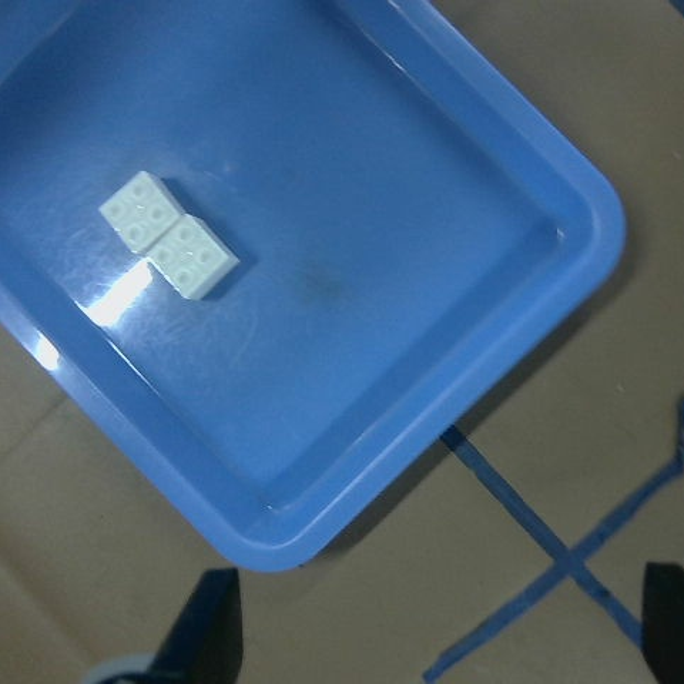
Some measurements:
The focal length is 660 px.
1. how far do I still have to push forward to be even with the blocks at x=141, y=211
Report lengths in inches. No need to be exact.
8 in.
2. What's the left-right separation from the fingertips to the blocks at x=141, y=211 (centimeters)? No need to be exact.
14 cm left.
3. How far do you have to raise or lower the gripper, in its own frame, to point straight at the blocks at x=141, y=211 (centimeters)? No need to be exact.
10 cm up.
